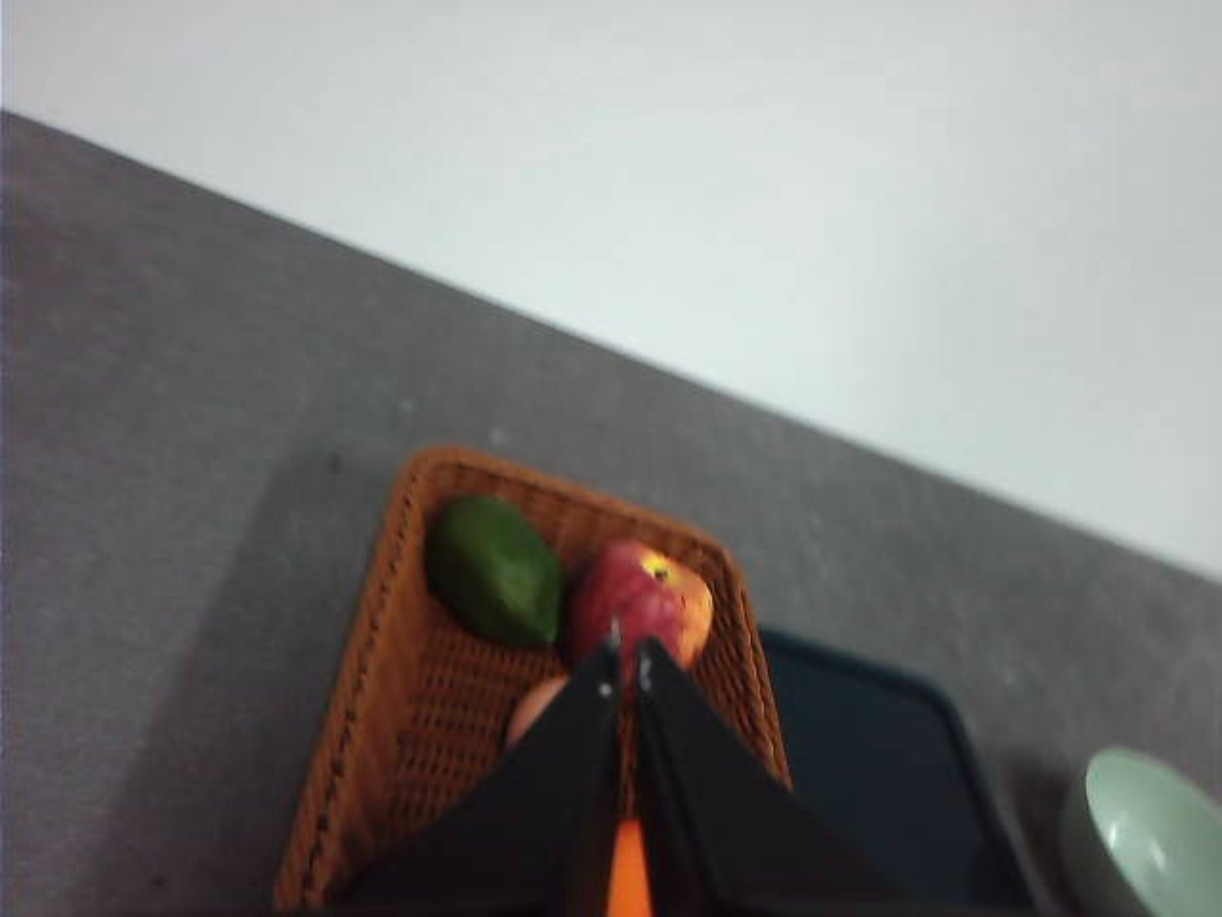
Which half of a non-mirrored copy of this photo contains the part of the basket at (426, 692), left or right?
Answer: Left.
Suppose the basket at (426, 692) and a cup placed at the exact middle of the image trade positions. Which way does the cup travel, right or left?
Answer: Left.
